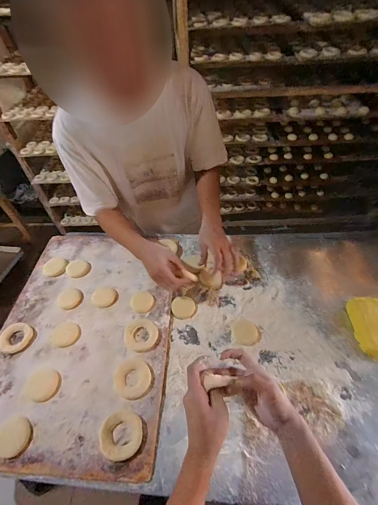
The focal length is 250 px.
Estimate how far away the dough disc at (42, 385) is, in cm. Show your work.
Edge pixels: (25, 385), (60, 385)
Real size: about 8.0 cm
Size in pixels = 60 - 25 = 35 px
Depth = focal length * real size / size in pixels = 250 * 8.0 / 35 = 57.1 cm
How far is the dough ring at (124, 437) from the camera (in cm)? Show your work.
Edge pixels: (121, 410), (121, 462)
Real size: about 10.1 cm
Size in pixels = 462 - 410 = 52 px
Depth = focal length * real size / size in pixels = 250 * 10.1 / 52 = 48.6 cm
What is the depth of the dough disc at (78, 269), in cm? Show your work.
Edge pixels: (65, 268), (91, 268)
Real size: about 7.6 cm
Size in pixels = 91 - 65 = 26 px
Depth = focal length * real size / size in pixels = 250 * 7.6 / 26 = 73.1 cm
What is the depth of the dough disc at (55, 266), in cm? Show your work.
Edge pixels: (43, 267), (66, 267)
Real size: about 7.0 cm
Size in pixels = 66 - 43 = 23 px
Depth = focal length * real size / size in pixels = 250 * 7.0 / 23 = 76.1 cm
